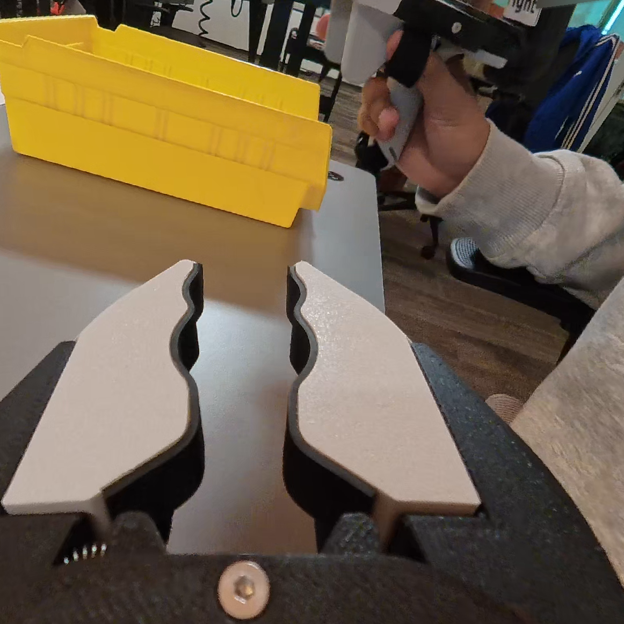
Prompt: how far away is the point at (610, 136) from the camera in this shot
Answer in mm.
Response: I'd estimate 4323 mm.

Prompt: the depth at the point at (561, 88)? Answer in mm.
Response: Looks like 2001 mm.

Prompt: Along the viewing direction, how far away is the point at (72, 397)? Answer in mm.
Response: Around 75 mm.

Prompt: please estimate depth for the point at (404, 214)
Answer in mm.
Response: I'd say 2814 mm.

